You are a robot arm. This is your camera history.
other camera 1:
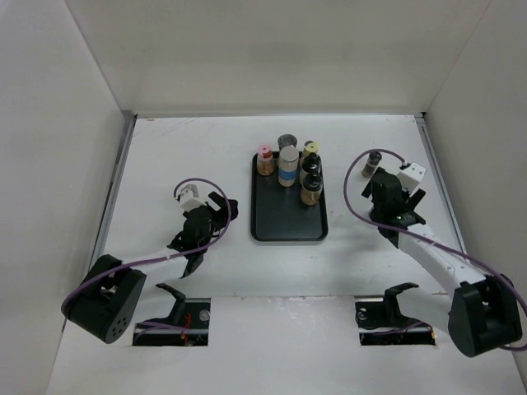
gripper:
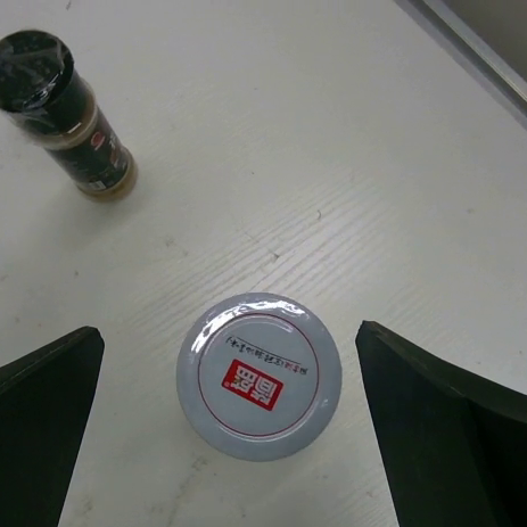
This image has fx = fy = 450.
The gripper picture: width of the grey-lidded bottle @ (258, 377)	64 mm
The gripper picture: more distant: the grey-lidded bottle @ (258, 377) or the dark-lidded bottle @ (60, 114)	The dark-lidded bottle
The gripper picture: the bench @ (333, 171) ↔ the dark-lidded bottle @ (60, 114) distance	163 mm
